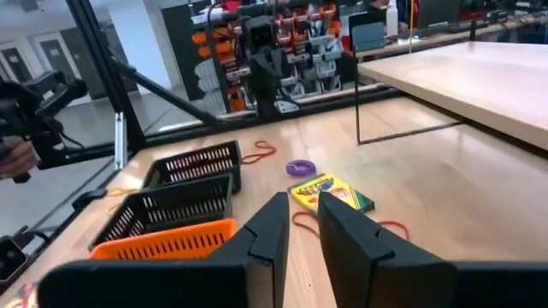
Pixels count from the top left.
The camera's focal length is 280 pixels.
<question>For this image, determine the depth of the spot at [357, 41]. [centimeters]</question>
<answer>216.4 centimeters.</answer>
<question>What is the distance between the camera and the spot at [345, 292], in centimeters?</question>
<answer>7.6 centimeters.</answer>
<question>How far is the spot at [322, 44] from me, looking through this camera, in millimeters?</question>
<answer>2216 millimeters.</answer>
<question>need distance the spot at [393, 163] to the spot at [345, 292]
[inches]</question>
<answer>15.9 inches.</answer>
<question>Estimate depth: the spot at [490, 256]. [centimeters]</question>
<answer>25.8 centimeters.</answer>
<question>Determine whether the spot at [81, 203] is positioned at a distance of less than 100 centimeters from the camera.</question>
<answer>Yep.</answer>
